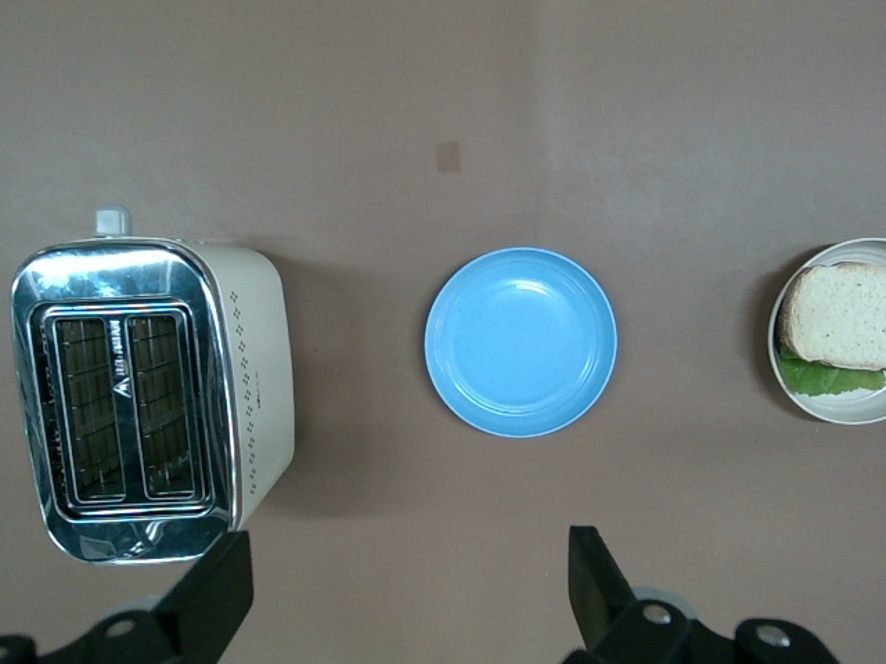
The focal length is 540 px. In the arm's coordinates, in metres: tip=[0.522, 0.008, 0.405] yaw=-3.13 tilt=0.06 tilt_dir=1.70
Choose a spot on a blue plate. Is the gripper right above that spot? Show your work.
Blue plate: pixel (521, 339)
Going straight down, the gripper lands at: (435, 343)
Error right in the image ≈ 0.091 m
Error up in the image ≈ 0.001 m
Image right, in the arm's axes = (cos(yaw), sin(yaw)) = (cos(-3.13), sin(-3.13)) = (-1.000, -0.012)
Image up, in the arm's axes = (-sin(yaw), cos(yaw)) = (0.012, -1.000)
Move = error right × image right + error up × image up = 0.091 × (-1.000, -0.012) + 0.001 × (0.012, -1.000) = (-0.091, -0.002) m
New position = tip + move = (0.522, 0.008) + (-0.091, -0.002) = (0.431, 0.006) m
Distance to move = √((-0.091)² + (-0.002)²) = 0.091 m
Lined up (within 0.02 m)? 0.091 ≥ 0.02, so no
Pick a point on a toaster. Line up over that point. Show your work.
Toaster: pixel (152, 339)
Going straight down, the gripper lands at: (435, 343)
Error right in the image ≈ -0.210 m
Error up in the image ≈ 0.030 m
Image right, in the arm's axes = (cos(yaw), sin(yaw)) = (cos(-3.13), sin(-3.13)) = (-1.000, -0.012)
Image up, in the arm's axes = (-sin(yaw), cos(yaw)) = (0.012, -1.000)
Move = error right × image right + error up × image up = -0.210 × (-1.000, -0.012) + 0.030 × (0.012, -1.000) = (0.210, -0.027) m
New position = tip + move = (0.522, 0.008) + (0.210, -0.027) = (0.732, -0.019) m
Distance to move = √(0.210² + (-0.027)²) = 0.212 m
Lined up before the move (within 0.02 m)? 0.212 ≥ 0.02, so no
